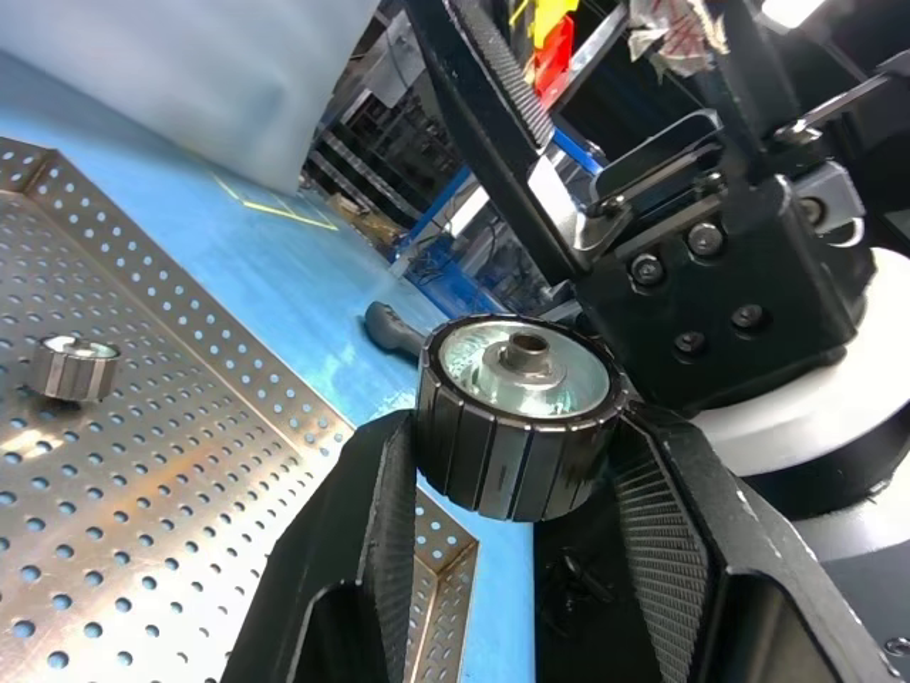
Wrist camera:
Looking at the metal roller near x=522, y=399, how wide is it? No need to be exact. Spell it out. Answer: three centimetres
What depth does the camera see the metal roller near x=522, y=399 at? No need to be exact. Spell it out. Answer: nine centimetres
